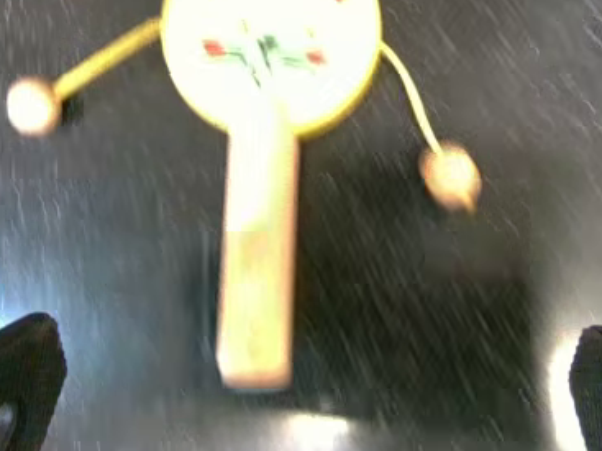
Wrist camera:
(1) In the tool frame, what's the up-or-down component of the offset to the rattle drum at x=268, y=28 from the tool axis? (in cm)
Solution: Should be 4.5 centimetres up.
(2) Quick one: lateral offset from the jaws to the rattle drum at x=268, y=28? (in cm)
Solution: It comes to 1.1 centimetres left.
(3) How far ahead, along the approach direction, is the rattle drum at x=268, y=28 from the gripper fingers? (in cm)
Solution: The rattle drum at x=268, y=28: 4.0 centimetres.
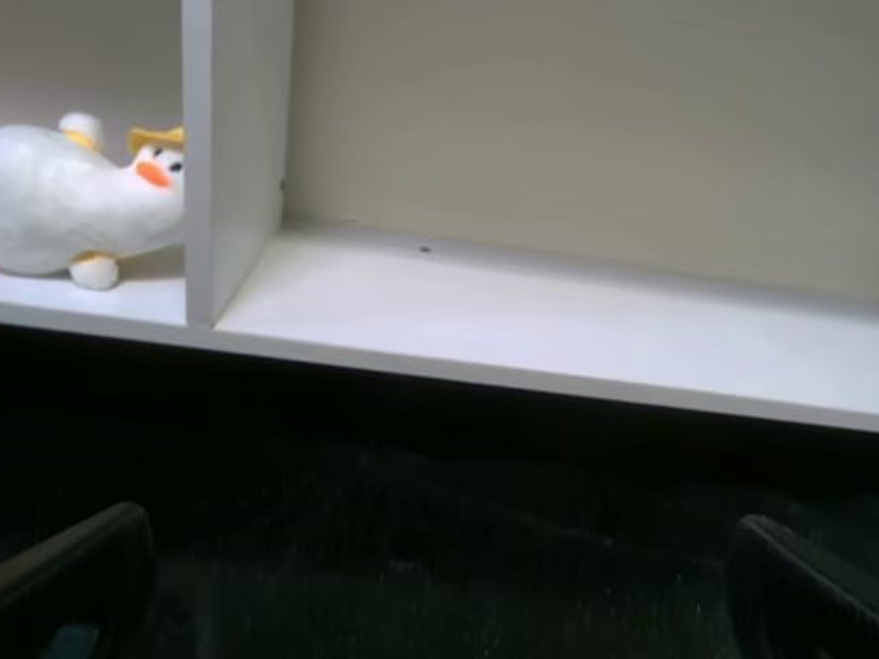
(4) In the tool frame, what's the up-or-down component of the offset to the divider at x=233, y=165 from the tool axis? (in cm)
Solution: Should be 0.7 centimetres up.
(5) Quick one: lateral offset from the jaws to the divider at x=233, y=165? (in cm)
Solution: It comes to 10.7 centimetres left.
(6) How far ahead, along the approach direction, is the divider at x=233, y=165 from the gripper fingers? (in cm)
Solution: The divider at x=233, y=165: 22.7 centimetres.
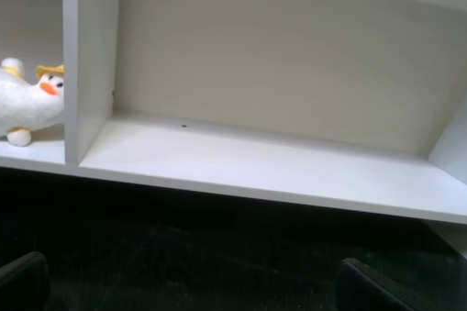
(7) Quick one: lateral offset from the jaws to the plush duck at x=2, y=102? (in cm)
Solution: It comes to 19.0 centimetres left.
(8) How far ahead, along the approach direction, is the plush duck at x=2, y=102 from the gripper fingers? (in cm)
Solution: The plush duck at x=2, y=102: 21.0 centimetres.
